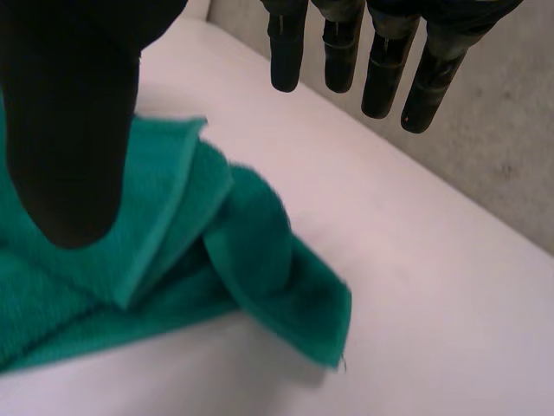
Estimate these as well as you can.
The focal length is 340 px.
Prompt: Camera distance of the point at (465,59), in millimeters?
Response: 558

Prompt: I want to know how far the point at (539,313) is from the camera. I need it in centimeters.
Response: 43.0

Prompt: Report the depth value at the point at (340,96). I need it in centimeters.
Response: 71.3

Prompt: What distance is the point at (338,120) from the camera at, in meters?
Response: 0.669

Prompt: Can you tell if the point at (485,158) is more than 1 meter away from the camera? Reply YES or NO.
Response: NO

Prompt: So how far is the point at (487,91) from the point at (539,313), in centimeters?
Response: 34.4

